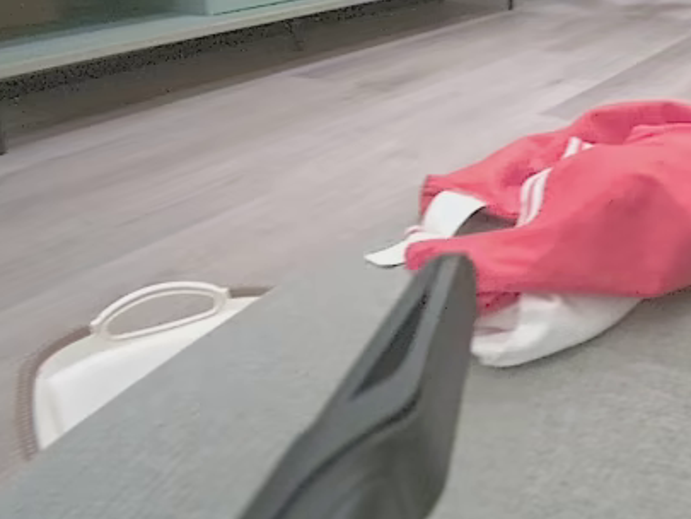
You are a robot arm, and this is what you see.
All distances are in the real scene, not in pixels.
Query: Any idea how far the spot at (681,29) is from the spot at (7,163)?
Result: 6.6 feet.
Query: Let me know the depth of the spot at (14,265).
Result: 4.6 feet.
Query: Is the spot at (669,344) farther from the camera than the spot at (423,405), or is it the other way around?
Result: The spot at (669,344).
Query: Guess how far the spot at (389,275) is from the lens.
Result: 1.4 feet.
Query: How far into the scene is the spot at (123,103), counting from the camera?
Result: 7.1 feet.
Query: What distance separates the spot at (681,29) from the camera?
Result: 8.8 feet.
